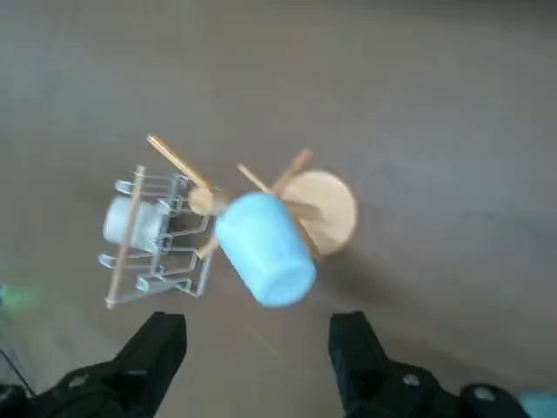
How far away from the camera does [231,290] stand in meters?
0.68

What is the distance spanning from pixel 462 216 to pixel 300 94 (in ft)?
1.14

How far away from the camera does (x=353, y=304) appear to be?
0.58 meters

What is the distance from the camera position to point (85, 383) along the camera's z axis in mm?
91

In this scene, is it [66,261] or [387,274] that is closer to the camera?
[387,274]

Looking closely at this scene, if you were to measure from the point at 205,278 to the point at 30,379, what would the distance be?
0.67m

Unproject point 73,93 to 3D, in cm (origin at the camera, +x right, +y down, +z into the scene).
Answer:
(-54.4, -31.2, 87.4)

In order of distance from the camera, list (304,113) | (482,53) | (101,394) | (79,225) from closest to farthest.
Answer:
(101,394) → (482,53) → (304,113) → (79,225)

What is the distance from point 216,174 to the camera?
0.69 meters

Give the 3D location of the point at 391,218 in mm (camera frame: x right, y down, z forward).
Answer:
(182, 9, 557)

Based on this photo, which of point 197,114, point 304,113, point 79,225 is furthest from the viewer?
point 79,225

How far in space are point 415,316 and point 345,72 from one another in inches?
16.92

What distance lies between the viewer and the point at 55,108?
902 millimetres

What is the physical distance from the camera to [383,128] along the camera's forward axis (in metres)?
0.56

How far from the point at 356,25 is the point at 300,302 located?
503 millimetres

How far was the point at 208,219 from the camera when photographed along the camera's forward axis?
0.70 m

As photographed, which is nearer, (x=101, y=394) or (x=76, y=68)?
(x=101, y=394)

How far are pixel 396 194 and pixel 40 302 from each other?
0.96 m

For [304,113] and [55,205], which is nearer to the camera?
[304,113]

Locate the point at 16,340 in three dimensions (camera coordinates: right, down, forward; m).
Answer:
(-0.757, 0.367, 0.954)

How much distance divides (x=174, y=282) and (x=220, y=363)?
19.2 cm

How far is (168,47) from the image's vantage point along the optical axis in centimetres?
75.1

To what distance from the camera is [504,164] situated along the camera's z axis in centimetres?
49.5
